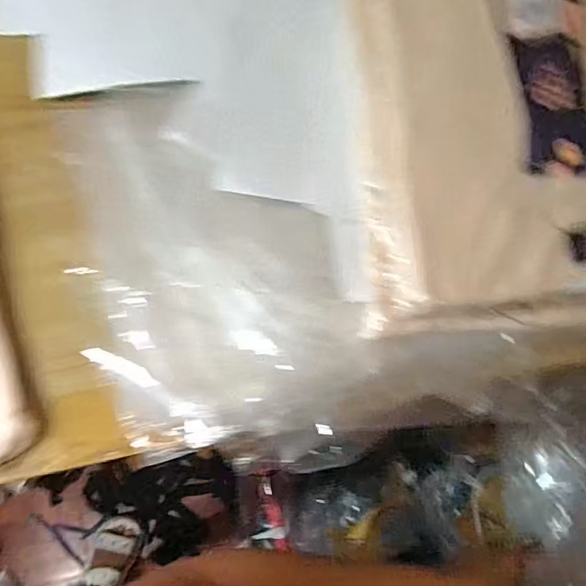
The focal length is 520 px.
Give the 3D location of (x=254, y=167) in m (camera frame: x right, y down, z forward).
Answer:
(-0.027, -0.086, 0.397)

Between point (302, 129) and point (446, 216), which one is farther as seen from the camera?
point (302, 129)

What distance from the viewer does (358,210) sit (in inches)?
14.67

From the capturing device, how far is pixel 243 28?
1.377 feet

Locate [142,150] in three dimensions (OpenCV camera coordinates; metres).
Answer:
(-0.106, -0.097, 0.392)

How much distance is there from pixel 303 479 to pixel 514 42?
545 mm

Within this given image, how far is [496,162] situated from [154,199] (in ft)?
0.75

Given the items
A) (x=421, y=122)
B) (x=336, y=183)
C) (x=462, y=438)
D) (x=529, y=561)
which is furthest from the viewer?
(x=462, y=438)

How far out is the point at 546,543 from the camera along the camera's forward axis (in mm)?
537

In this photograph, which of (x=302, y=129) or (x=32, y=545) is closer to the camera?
(x=302, y=129)

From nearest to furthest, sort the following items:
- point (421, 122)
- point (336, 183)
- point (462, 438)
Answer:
point (421, 122)
point (336, 183)
point (462, 438)

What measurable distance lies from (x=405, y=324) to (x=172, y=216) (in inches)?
7.05

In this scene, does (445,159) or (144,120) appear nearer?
(445,159)

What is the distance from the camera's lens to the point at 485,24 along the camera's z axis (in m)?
0.36

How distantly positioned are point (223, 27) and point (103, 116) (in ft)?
0.36

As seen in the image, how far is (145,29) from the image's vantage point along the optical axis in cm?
43.0

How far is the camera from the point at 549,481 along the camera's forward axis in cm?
55.6

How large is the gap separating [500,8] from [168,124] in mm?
232

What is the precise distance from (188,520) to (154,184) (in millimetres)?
949

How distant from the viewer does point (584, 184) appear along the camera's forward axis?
1.118 feet

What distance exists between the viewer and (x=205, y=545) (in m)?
1.10

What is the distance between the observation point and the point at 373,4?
376 millimetres

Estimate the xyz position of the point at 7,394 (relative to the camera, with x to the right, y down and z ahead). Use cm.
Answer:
(-18.7, 6.8, 33.3)
